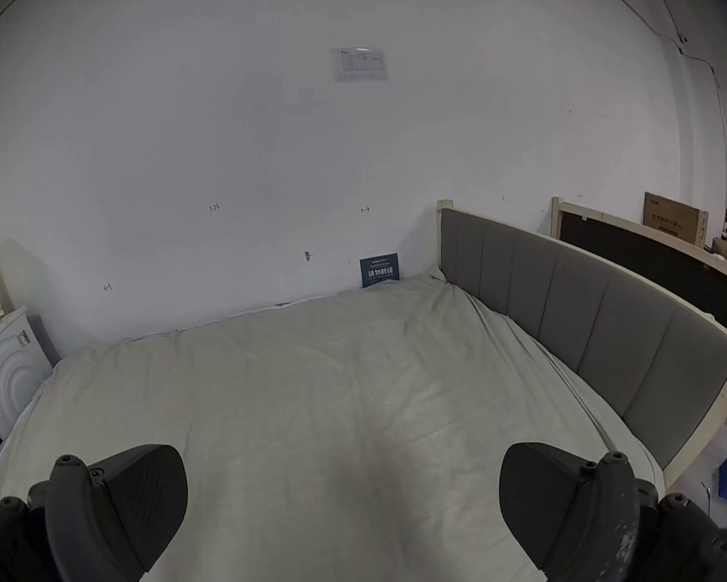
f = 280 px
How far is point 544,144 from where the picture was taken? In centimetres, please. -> 125.1
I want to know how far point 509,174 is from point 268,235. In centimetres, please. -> 122.3
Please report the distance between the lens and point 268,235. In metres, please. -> 1.105
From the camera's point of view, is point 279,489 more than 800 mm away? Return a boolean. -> False
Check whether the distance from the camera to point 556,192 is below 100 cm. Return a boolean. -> False
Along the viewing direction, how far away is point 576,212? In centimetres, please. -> 126.4
